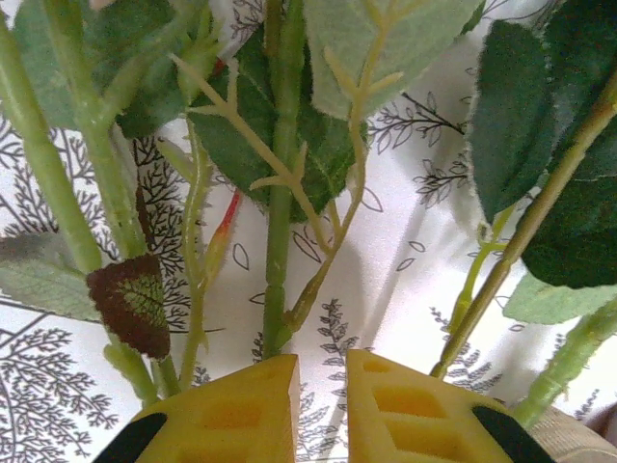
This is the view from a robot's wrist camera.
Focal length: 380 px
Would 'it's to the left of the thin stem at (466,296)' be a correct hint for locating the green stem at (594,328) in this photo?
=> no
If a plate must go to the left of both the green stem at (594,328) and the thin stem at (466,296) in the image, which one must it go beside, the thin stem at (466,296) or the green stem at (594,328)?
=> the thin stem
